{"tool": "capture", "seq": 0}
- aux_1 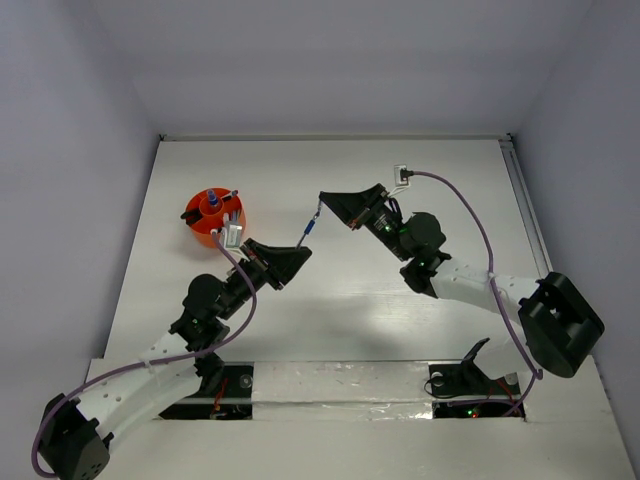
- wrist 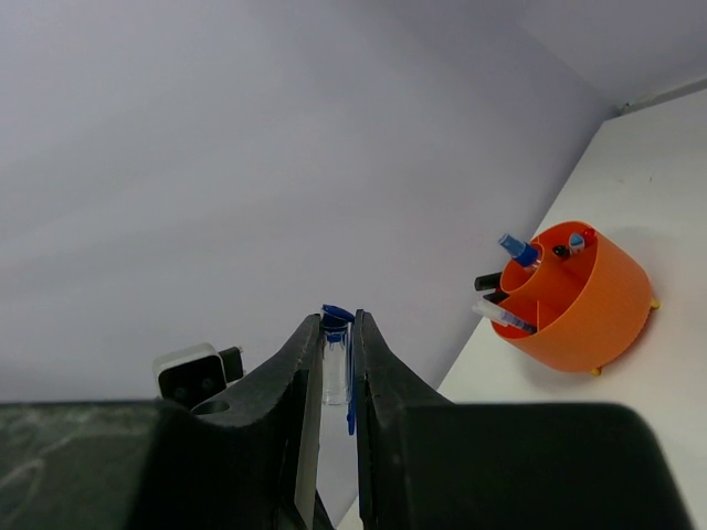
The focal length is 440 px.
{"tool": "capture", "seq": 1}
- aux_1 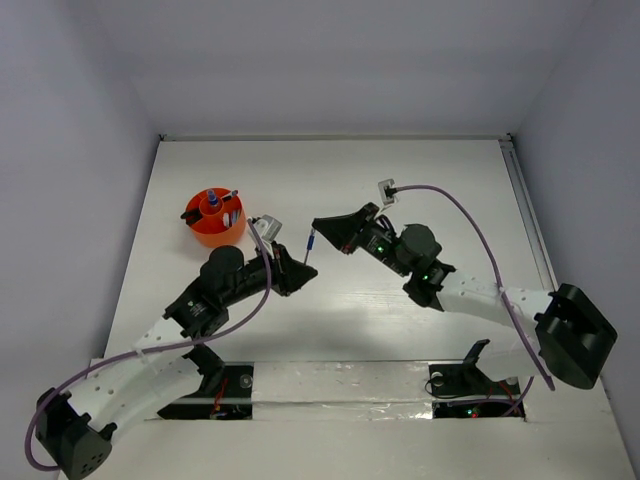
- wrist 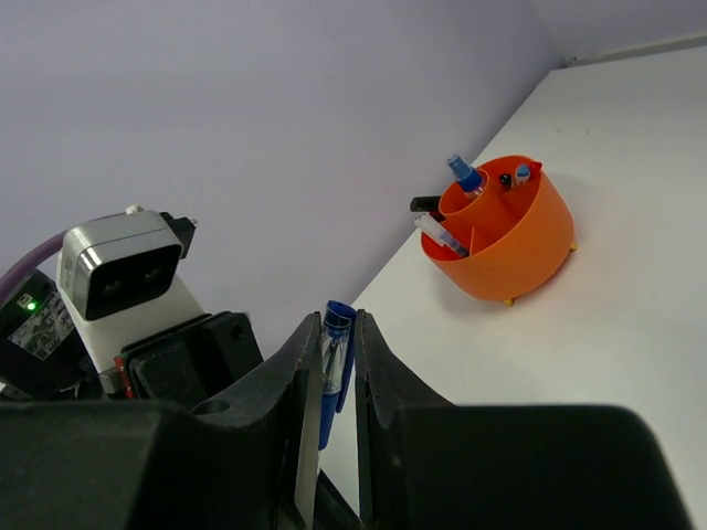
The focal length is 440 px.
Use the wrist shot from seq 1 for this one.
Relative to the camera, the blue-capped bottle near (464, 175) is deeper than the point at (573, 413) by 40.2 cm.
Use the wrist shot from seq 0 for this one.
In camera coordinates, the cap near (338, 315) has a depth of 15.2 cm.
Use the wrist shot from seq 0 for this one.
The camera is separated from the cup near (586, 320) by 39.5 cm.
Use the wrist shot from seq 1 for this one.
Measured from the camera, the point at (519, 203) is 43.7 cm away.
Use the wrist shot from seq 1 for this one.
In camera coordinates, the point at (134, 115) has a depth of 55.8 cm.
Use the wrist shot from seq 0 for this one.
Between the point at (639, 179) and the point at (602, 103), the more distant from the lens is the point at (602, 103).
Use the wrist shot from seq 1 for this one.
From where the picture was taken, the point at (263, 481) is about 5.5 cm away.
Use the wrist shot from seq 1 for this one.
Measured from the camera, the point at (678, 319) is 34.0 cm away.
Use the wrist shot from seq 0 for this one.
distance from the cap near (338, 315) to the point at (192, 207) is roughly 55.9 cm
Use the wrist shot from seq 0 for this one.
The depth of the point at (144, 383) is 65.9 cm.
